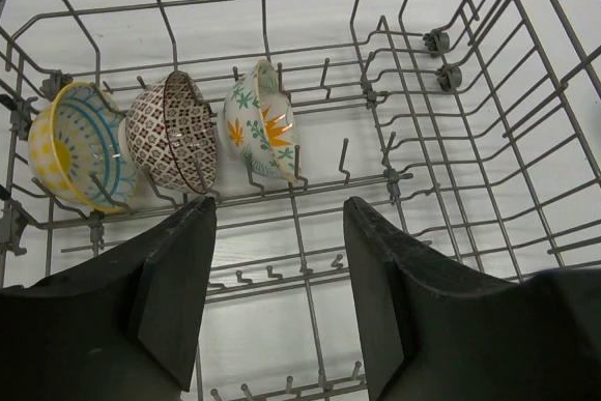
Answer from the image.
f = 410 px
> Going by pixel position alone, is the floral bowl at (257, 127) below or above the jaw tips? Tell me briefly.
In the 2D image, the floral bowl at (257, 127) is above the jaw tips.
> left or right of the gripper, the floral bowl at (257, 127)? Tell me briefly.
The floral bowl at (257, 127) is positioned to the gripper's left.
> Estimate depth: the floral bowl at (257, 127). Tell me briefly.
The estimated depth of the floral bowl at (257, 127) from the camera is 334 mm.
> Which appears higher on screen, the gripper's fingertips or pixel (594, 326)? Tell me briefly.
The gripper's fingertips are higher in the image.
